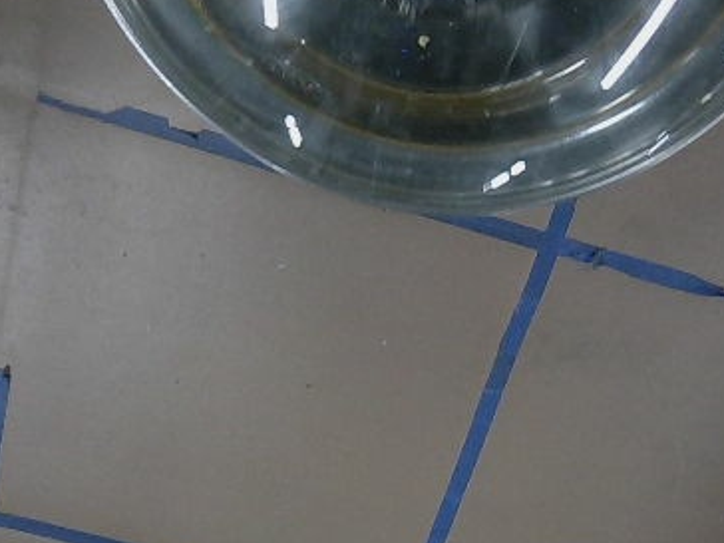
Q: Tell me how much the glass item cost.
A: I can't tell its price from the photo.
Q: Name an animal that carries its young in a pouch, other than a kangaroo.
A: A koala
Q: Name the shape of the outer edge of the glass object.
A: Round, like a circle
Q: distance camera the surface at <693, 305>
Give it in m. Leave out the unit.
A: 0.452
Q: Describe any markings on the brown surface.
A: Strips of blue tape cross it, and there are a few small specks.
